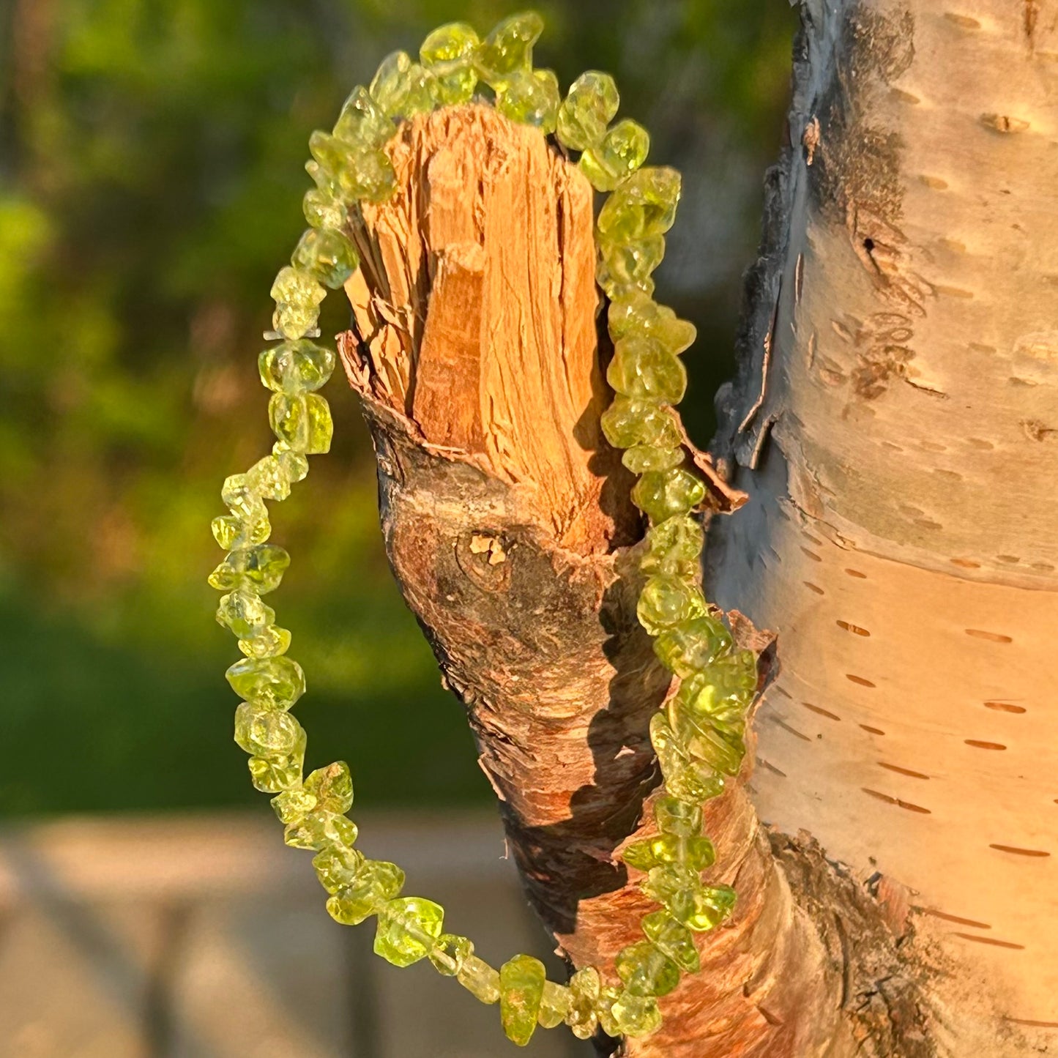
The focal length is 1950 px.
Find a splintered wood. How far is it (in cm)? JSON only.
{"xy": [489, 312], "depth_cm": 14.0}
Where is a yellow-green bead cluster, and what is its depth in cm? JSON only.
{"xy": [624, 427], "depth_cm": 14.4}
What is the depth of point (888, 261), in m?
0.15
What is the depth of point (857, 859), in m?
0.17
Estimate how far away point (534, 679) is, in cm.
14.7
